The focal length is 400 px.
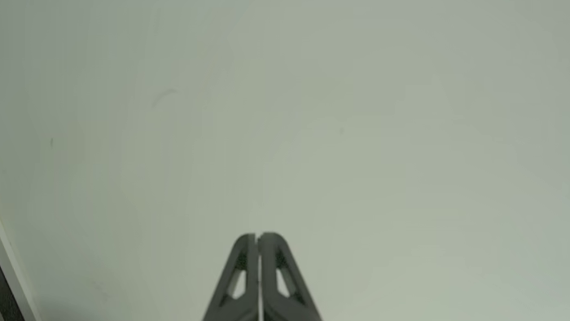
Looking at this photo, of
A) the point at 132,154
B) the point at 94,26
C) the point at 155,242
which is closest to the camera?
the point at 94,26

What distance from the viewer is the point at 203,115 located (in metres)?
0.56

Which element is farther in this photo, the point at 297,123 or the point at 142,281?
the point at 142,281

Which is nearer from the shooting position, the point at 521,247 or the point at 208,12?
the point at 208,12

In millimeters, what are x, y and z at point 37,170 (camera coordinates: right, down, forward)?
(-378, 14, 578)

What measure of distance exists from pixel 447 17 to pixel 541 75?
0.502 feet

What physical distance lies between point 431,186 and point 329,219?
0.16 meters

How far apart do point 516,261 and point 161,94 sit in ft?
2.08

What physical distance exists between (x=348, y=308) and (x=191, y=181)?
0.38m

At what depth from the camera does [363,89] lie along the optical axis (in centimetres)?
55.2

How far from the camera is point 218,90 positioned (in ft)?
1.78

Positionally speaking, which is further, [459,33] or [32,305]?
[32,305]

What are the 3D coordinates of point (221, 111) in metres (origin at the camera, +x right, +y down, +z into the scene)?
(-0.086, -0.066, 0.554)

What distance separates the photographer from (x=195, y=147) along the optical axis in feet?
1.88

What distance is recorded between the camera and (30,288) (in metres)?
0.68

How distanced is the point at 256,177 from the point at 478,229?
36.9 cm

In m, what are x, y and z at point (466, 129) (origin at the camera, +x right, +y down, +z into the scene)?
(0.251, -0.040, 0.583)

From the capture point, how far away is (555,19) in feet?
1.72

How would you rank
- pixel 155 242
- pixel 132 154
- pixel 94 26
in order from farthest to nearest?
pixel 155 242
pixel 132 154
pixel 94 26

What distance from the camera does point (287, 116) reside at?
56.2 cm

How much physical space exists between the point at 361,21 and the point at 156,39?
253mm

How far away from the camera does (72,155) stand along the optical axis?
22.43 inches

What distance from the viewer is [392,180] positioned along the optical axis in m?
0.61
